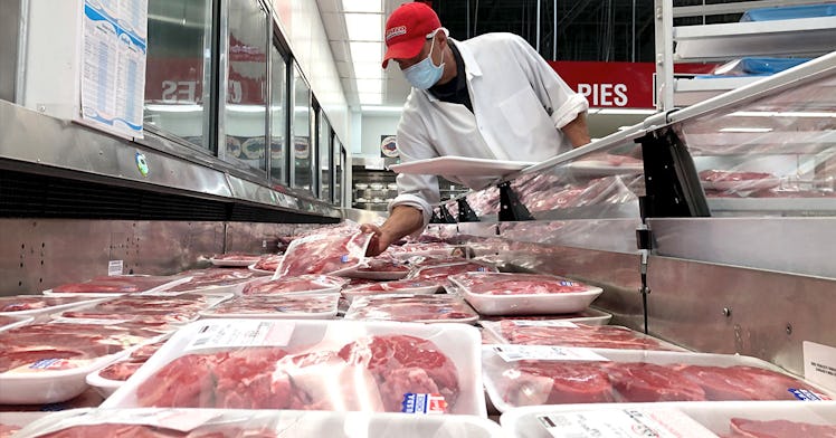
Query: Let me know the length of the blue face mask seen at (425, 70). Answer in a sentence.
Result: I'd put the blue face mask seen at (425, 70) at 0.16 m.
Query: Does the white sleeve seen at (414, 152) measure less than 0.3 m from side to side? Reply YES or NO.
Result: YES
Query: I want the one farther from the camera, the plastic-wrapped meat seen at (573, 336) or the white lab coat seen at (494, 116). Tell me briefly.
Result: The white lab coat, I'd say.
